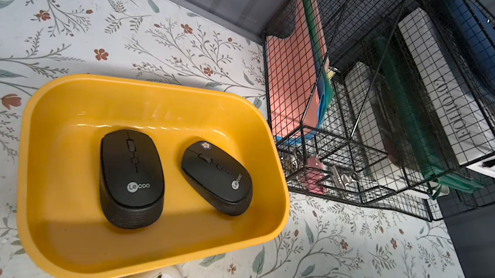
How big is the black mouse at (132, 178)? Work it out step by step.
Actual span ≈ 9.5 cm
Edge pixels: (132, 129), (132, 229)
Span in pixels = 229 - 129 = 100 px
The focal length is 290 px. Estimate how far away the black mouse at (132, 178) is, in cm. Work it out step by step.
Depth = focal length × actual span / span in pixels = 290 × 9.5 / 100 = 27.6 cm
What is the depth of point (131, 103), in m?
0.297
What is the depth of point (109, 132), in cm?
28.9
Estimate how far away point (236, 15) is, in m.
0.540
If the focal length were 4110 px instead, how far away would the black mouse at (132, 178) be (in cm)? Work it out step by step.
Depth = focal length × actual span / span in pixels = 4110 × 9.5 / 100 = 390.4 cm
